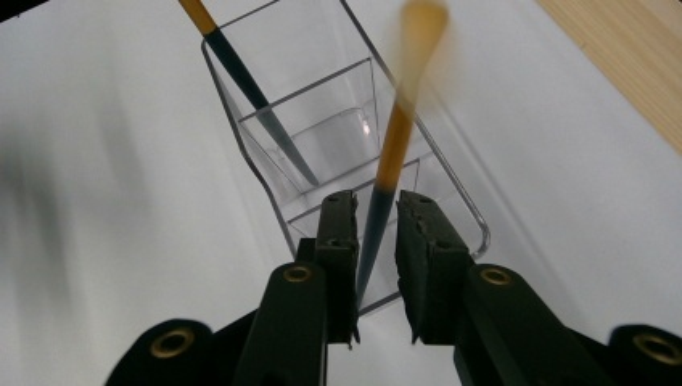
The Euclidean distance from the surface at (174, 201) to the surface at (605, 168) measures 272 mm.
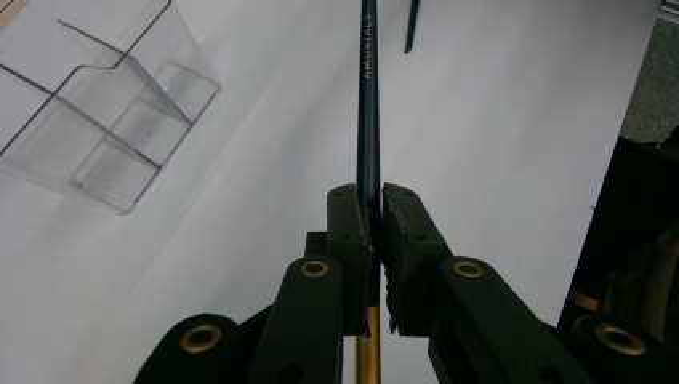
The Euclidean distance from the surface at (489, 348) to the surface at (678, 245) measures 378 mm.
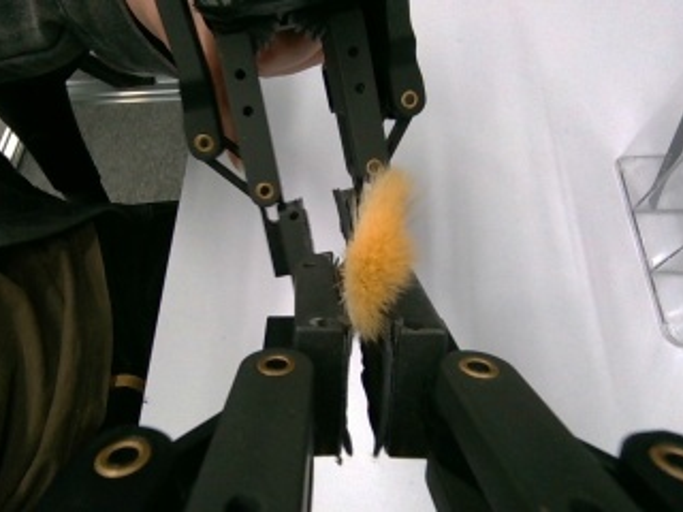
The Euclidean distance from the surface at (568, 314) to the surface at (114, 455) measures 269 mm.
